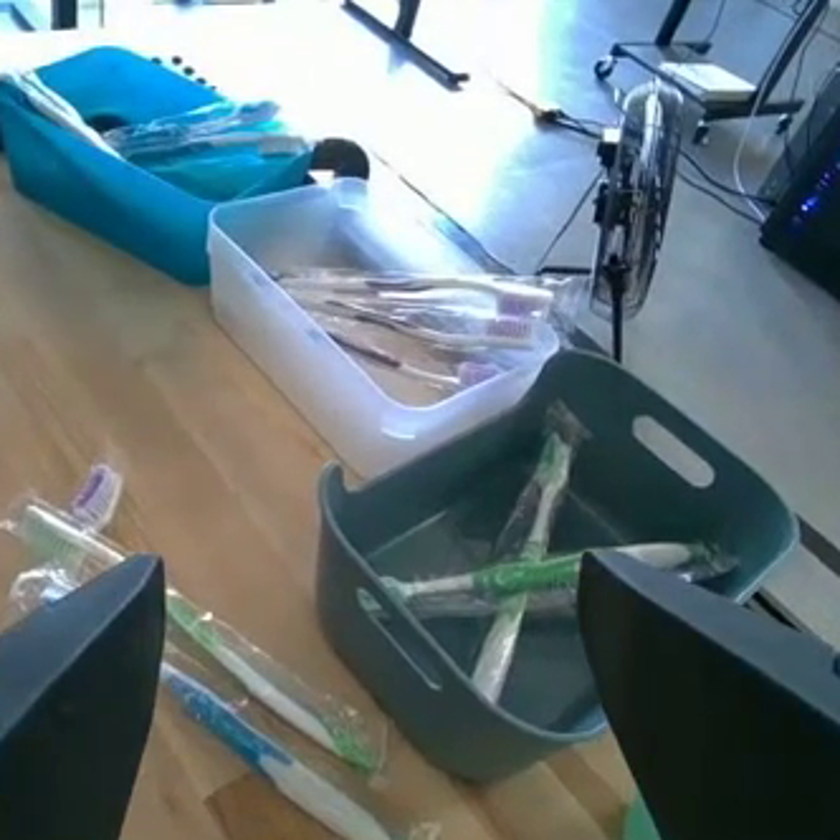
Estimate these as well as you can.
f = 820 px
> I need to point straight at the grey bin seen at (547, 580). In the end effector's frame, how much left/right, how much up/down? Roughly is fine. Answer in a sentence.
Move the gripper 10 centimetres to the right and 14 centimetres down.
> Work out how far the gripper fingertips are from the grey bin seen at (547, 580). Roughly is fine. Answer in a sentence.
It's 29 centimetres.
